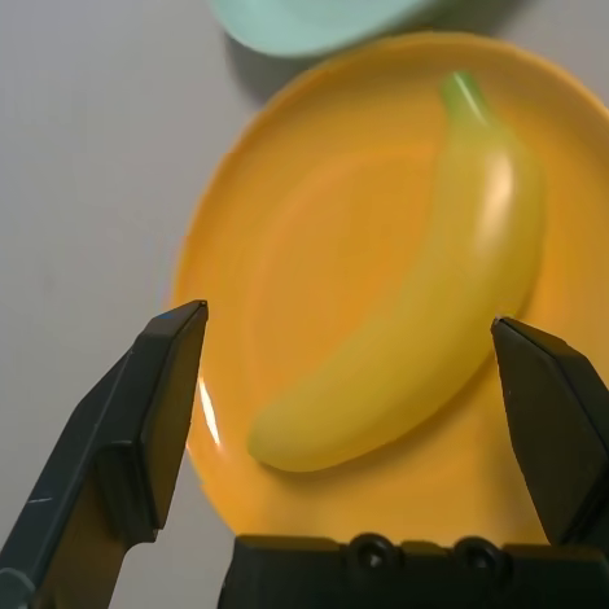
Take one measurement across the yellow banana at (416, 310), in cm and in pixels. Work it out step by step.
True size: about 12.4 cm
Opposite edges: (329, 467), (513, 138)
Apparent size = sqrt((513 - 329)^2 + (467 - 138)^2) = 377 px
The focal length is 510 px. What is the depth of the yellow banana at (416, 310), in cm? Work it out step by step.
Depth = focal length * true size / apparent size = 510 * 12.4 / 377 = 16.8 cm
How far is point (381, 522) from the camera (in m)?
0.167
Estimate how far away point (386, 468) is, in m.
0.172
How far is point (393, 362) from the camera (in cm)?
16.4
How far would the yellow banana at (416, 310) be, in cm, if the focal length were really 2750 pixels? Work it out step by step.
Depth = focal length * true size / apparent size = 2750 * 12.4 / 377 = 90.5 cm
